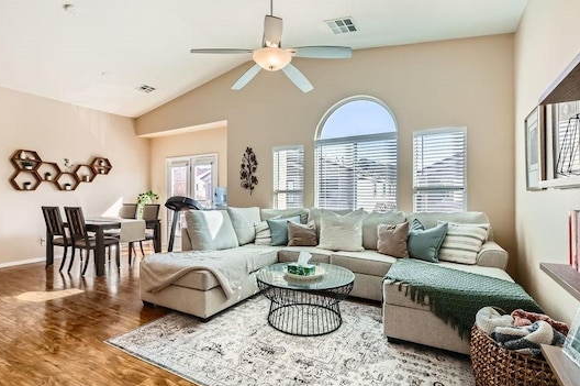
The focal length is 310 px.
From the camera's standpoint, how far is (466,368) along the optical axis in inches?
85.5

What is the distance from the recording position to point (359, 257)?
3.52 meters

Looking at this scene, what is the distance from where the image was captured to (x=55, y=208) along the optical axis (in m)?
4.72

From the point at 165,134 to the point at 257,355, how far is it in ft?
19.4

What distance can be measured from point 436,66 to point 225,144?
406cm

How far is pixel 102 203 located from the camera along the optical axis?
21.0 feet

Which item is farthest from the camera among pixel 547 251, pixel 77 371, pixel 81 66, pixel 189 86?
pixel 189 86

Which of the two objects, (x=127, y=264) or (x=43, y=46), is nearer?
(x=43, y=46)

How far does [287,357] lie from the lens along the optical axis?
2.27 meters

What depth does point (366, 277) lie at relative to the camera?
11.4 feet

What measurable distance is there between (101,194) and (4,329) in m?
4.12

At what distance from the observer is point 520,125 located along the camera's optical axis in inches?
136

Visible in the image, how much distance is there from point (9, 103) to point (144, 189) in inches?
116

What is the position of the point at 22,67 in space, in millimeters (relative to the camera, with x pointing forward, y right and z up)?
(4360, -3869, 1811)

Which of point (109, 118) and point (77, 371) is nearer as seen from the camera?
point (77, 371)

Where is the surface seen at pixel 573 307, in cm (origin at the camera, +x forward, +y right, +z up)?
(201, 179, -72)

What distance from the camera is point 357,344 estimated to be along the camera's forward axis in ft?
8.14

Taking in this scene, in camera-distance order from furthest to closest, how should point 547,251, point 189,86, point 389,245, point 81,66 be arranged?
point 189,86 > point 81,66 > point 389,245 > point 547,251

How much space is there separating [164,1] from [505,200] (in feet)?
15.0

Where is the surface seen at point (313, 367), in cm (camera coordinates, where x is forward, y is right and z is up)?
(215, 16, -120)

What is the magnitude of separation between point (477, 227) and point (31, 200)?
6815 millimetres

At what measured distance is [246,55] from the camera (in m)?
5.15
